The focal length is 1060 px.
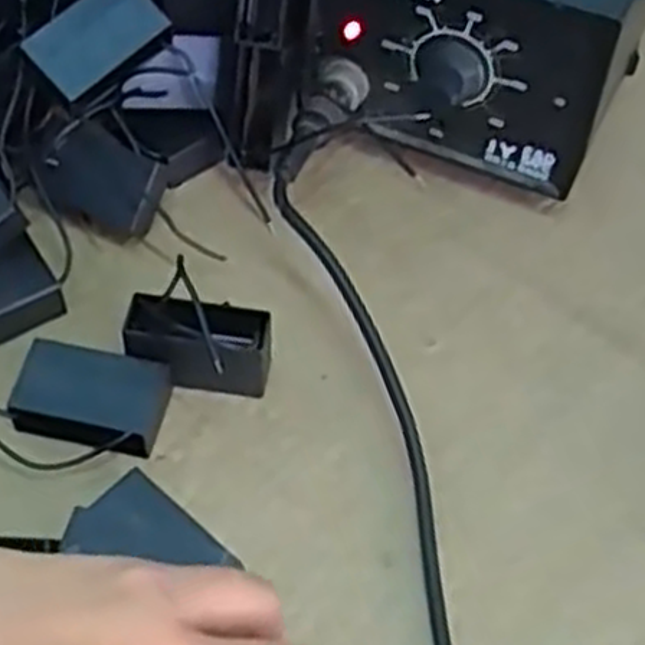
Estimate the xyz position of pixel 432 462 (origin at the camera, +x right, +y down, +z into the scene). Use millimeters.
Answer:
(37, 47, 356)

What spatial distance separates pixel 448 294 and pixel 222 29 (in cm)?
13.3

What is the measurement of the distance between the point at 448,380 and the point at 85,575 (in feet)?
0.592

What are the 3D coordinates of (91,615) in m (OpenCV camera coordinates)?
(-0.048, 0.061, 0.219)

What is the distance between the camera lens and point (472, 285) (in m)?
0.404

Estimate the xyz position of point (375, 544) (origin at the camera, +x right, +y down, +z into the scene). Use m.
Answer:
(0.017, 0.071, 0.341)

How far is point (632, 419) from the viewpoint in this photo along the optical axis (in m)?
0.368

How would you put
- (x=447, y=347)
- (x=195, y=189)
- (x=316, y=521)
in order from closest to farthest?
(x=316, y=521) → (x=447, y=347) → (x=195, y=189)

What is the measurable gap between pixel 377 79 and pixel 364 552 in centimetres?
18.2

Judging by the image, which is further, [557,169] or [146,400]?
[557,169]

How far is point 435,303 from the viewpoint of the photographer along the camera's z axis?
0.398 meters

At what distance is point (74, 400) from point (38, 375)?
1.6 centimetres

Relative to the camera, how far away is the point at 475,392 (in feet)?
1.224

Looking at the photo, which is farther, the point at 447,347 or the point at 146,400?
the point at 447,347

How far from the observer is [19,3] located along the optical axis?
0.392m

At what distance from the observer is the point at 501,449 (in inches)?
14.13

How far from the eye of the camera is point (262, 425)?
1.196 ft

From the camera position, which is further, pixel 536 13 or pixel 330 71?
pixel 330 71

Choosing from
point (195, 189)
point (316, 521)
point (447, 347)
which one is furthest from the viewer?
point (195, 189)

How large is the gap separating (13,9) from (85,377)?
0.490 feet

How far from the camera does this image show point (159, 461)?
0.355 m

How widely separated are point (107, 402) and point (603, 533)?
0.544 feet

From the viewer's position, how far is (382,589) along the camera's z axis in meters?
0.332
